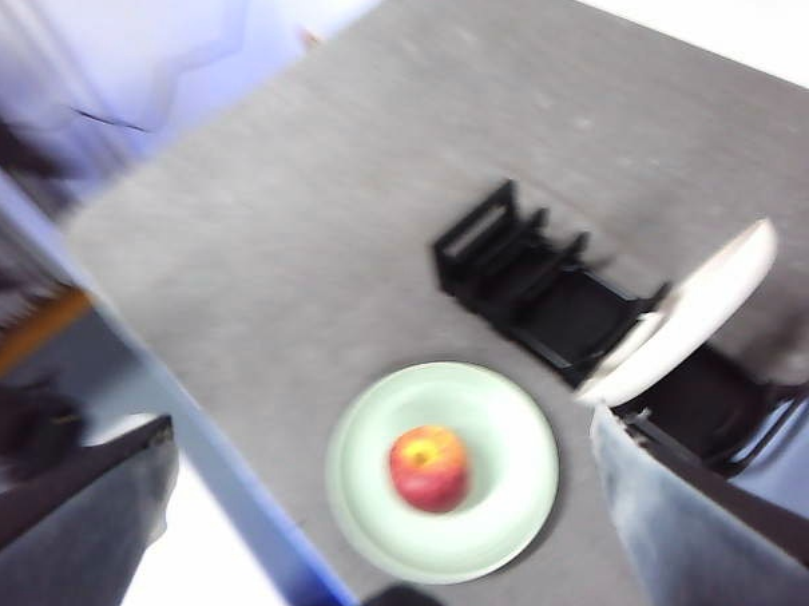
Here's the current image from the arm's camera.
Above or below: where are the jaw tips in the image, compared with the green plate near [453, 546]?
above

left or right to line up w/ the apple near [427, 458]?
right

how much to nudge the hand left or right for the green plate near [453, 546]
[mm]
right: 54

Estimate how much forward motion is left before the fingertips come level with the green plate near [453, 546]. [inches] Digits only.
11.6

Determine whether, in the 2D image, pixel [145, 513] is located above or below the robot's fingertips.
below

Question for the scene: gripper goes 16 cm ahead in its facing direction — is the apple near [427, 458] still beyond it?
yes

